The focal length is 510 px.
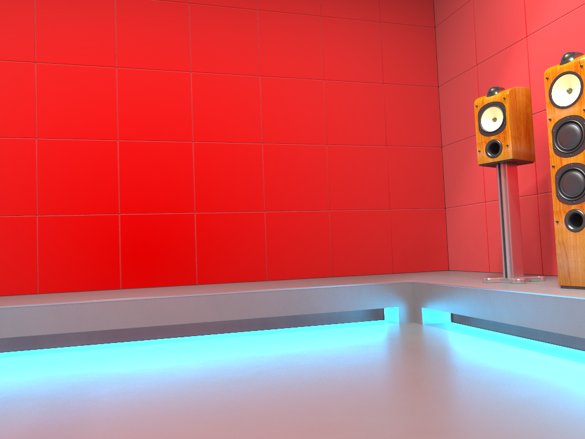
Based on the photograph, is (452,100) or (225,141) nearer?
(225,141)

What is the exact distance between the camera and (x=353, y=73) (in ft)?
13.0

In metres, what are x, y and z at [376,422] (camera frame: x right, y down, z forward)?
(0.23, 0.54, 1.36)

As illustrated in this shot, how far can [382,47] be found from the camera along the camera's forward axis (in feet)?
13.2

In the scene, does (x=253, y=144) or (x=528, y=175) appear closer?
(x=528, y=175)

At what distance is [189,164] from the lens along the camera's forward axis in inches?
139

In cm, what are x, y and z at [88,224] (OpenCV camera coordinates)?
(-134, 4, 333)

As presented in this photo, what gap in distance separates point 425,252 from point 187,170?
1948mm

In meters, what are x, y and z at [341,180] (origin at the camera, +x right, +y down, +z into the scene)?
(0.37, -0.29, 3.86)

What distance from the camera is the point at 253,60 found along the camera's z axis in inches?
147

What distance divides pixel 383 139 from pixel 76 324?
8.46ft

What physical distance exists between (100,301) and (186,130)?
1449mm

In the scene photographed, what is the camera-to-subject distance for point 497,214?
11.5 ft

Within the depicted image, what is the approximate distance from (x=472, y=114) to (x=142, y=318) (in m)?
2.71

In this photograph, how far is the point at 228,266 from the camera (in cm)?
357

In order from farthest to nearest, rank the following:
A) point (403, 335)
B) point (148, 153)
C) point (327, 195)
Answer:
point (327, 195) > point (148, 153) > point (403, 335)

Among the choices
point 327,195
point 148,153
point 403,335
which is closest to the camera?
point 403,335

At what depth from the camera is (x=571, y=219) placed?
2236 millimetres

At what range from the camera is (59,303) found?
2.52 metres

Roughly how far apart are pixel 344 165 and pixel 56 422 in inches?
111

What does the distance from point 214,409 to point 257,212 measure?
222cm

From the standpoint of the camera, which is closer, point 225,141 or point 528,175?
point 528,175

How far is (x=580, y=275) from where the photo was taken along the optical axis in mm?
2181
